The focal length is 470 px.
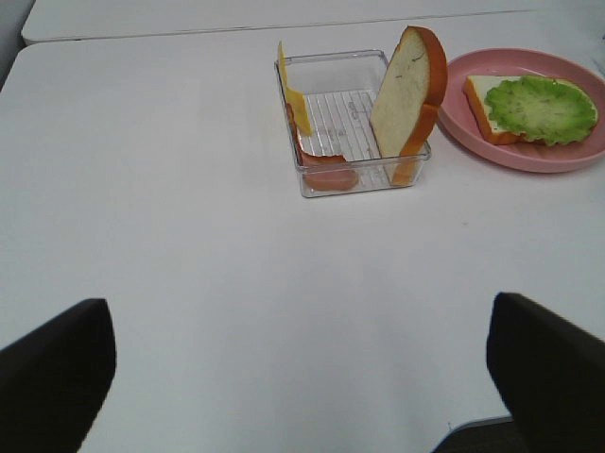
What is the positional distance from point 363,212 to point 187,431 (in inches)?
9.81

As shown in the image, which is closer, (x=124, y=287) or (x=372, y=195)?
(x=124, y=287)

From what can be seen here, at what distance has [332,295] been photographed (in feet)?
1.333

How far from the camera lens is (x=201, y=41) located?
26.35 inches

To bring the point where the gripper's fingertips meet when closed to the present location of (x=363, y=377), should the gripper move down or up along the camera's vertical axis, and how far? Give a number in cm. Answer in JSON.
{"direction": "down", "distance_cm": 10.1}

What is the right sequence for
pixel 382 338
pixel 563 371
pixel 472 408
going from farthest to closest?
pixel 382 338
pixel 472 408
pixel 563 371

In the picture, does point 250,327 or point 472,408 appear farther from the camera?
point 250,327

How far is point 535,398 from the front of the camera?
0.333 ft

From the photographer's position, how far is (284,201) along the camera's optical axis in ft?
1.566

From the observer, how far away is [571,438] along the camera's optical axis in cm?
8.9

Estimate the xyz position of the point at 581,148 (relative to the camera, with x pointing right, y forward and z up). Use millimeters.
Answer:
(307, 515, 63)

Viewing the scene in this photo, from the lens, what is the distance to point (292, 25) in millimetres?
700

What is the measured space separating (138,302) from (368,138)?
0.304 metres

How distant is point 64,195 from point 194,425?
0.273 m

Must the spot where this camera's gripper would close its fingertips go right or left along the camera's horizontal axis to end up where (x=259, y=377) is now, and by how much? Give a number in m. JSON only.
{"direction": "left", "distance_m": 0.032}

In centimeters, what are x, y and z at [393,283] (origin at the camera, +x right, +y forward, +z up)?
(8.3, 41.5, -6.9)

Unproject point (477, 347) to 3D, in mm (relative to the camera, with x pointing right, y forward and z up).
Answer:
(142, 378, -114)

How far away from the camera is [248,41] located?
0.672 m

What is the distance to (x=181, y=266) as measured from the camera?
425mm

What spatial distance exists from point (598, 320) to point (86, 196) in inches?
19.17

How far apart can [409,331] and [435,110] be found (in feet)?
0.643

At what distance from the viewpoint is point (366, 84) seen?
599 mm

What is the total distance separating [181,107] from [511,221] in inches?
15.57

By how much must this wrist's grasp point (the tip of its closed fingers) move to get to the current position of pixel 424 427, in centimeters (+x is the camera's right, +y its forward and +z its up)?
(8.9, 21.7, -12.8)

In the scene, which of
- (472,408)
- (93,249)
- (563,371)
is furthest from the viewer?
(93,249)

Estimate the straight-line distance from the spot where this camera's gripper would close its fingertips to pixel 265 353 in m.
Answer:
0.268
